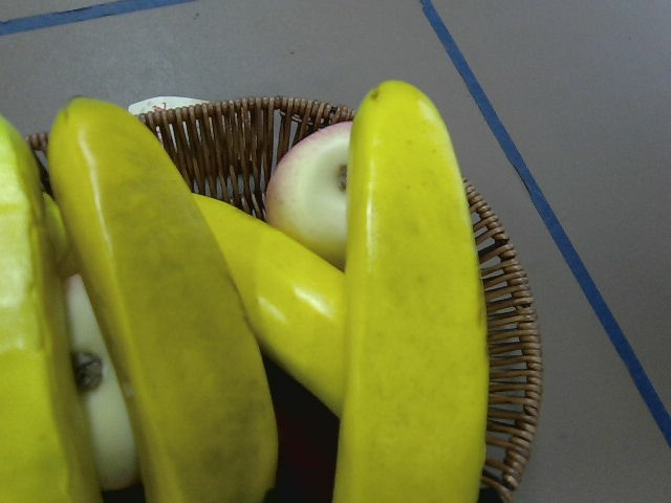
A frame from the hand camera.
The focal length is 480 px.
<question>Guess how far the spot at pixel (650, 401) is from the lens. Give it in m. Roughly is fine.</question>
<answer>0.27 m</answer>
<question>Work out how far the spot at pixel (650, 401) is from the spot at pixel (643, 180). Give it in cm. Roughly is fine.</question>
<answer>14 cm</answer>
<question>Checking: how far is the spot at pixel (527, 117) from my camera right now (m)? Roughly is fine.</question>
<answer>0.32 m</answer>
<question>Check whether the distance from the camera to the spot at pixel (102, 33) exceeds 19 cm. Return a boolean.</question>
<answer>true</answer>
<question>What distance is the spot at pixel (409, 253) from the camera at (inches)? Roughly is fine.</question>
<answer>5 in</answer>
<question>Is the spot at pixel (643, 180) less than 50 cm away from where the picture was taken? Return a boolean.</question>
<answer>true</answer>
